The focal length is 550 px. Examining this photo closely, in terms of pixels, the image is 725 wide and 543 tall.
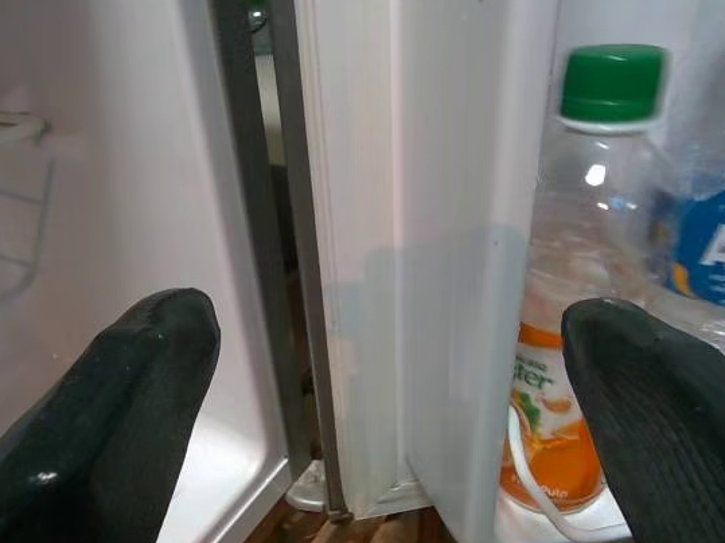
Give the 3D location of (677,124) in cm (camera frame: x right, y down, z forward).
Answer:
(11.6, -5.4, 20.1)

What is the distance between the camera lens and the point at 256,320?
0.867ft

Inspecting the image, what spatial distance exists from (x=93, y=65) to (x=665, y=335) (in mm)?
236

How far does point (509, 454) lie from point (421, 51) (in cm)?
15.7

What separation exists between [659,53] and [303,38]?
107mm

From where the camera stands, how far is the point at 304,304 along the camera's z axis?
0.792ft

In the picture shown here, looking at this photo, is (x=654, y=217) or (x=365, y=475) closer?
(x=654, y=217)

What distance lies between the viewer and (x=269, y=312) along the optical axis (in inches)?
10.36

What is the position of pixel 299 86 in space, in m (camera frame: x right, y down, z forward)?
(-0.022, -0.064, 0.185)

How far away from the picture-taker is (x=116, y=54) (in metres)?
0.214

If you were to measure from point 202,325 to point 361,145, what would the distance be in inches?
4.31

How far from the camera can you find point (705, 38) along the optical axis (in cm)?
19.8

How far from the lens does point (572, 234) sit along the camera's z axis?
0.186m

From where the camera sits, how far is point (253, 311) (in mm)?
261

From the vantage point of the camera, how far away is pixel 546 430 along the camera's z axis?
0.217 metres

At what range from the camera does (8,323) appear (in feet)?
1.175

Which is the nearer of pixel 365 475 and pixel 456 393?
pixel 456 393

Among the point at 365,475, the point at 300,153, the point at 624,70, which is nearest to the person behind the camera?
the point at 624,70

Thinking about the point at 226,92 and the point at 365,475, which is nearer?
the point at 226,92

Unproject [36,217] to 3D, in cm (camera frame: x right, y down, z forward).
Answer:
(-19.5, -3.3, 31.8)

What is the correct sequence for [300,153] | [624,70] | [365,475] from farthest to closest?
[365,475]
[300,153]
[624,70]

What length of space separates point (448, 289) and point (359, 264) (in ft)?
0.147
